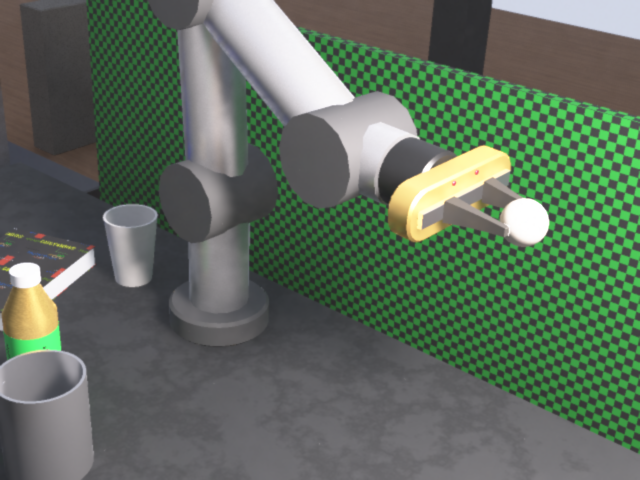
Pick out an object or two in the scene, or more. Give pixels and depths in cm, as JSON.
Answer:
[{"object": "book", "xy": [50, 258], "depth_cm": 127.2}, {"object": "cup", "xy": [131, 242], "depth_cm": 123.2}]

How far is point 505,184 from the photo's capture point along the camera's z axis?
89.9 centimetres

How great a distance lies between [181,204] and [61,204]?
0.474 m

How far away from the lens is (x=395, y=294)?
140.2 centimetres

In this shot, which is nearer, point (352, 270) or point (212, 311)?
point (212, 311)

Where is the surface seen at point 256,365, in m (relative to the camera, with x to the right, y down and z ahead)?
(-0.077, 0.153, 1.122)

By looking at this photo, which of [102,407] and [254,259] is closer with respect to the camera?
[102,407]

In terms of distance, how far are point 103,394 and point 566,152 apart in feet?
2.058

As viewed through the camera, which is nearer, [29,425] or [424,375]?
[29,425]

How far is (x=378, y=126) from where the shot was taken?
91.2 centimetres

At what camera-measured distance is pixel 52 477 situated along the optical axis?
909 mm

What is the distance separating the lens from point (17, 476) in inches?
35.88

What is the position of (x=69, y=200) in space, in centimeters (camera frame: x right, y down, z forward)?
(-40.9, -6.4, 150.5)

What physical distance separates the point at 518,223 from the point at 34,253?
745mm

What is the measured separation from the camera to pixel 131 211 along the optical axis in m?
1.282

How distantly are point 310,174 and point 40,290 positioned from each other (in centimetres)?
31.3

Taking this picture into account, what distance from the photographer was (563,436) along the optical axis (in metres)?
1.030

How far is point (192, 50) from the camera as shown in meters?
1.015
